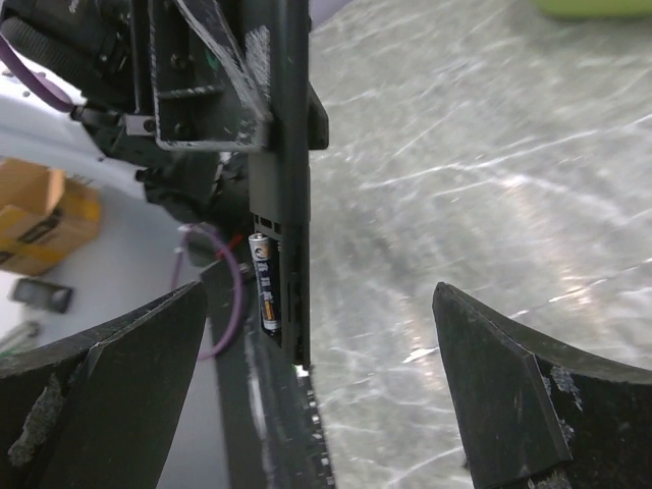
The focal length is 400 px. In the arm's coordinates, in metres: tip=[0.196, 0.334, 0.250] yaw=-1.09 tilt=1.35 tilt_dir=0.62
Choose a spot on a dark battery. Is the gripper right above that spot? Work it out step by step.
Dark battery: pixel (259, 241)
Spot straight below the gripper: (474, 367)
Error right in the image ≈ -0.023 m
Error up in the image ≈ 0.022 m
Image right, in the arm's axes = (cos(yaw), sin(yaw)) = (cos(-1.09), sin(-1.09)) = (0.462, -0.887)
Image up, in the arm's axes = (-sin(yaw), cos(yaw)) = (0.887, 0.462)
Move = error right * image right + error up * image up = -0.023 * (0.462, -0.887) + 0.022 * (0.887, 0.462) = (0.009, 0.031) m
New position = tip + move = (0.196, 0.334) + (0.009, 0.031) = (0.205, 0.365) m
Distance to move = sqrt(0.009^2 + 0.031^2) = 0.032 m
Lined up (within 0.02 m)? 0.032 >= 0.02, so no
